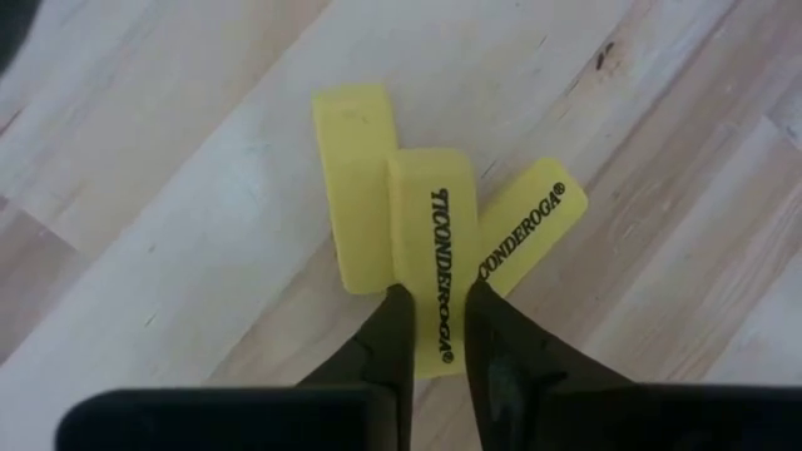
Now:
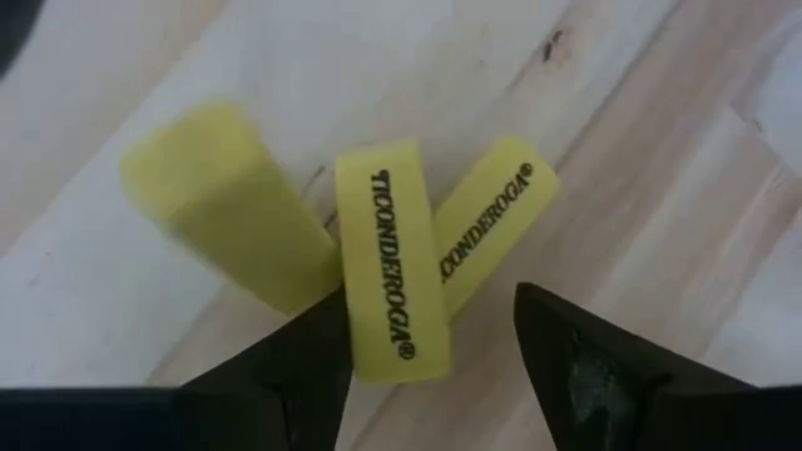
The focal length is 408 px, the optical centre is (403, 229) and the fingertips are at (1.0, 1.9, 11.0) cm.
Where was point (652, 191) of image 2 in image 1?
[688, 192]
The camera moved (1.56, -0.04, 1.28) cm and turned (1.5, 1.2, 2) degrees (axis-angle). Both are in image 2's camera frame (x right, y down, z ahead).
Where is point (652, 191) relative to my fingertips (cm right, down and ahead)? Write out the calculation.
Match in image 1: (688, 192)
Lens distortion: small
Corrected for the turn = (688, 192) rotated by (-1.5, -1.2, -2) degrees = (674, 194)
Shift in x = 674 − 652 = 22 px
Pixels from centre = 674 − 403 = 271 px
Depth = (focal length × move right − pixels from centre × move ahead) ÷ shift = (408 × 1.56 − 271 × 1.28) ÷ 22 = (636.48 − 346.88) ÷ 22 = 289.6 ÷ 22 = 13.2 cm
Right of the camera = (x − centre x) × depth ÷ focal length = (652 − 403) × 13.2 ÷ 408 = 8.1 cm
Down from the camera = (y − centre y) × depth ÷ focal length = (191 − 229) × 13.2 ÷ 408 = -1.2 cm
Offset = (right, down, depth) − fingertips = (8.1, -1.2, 13.2) − (1.0, 1.9, 11.0) = (7.1, -3.1, 2.2) cm
Is that point where the fingertips would close? no
